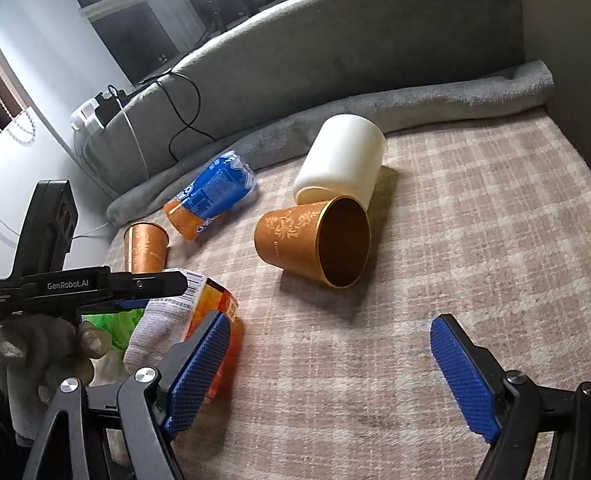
Q: Depth estimate for the surface at (179,99), please. Reply in plain English.
A: Roughly 39.7 cm.
Q: How distant is the surface at (179,99) from the surface at (153,151)? Reply in plain English.
A: About 14.0 cm.
Q: Please tell me the depth of the surface at (252,461) as seen from the camera. Reply in plain English.
A: Roughly 17.9 cm from the viewpoint.
Q: Can you tell how far the surface at (477,333) is from the camera? Reply in plain English.
A: 16.3 cm from the camera.
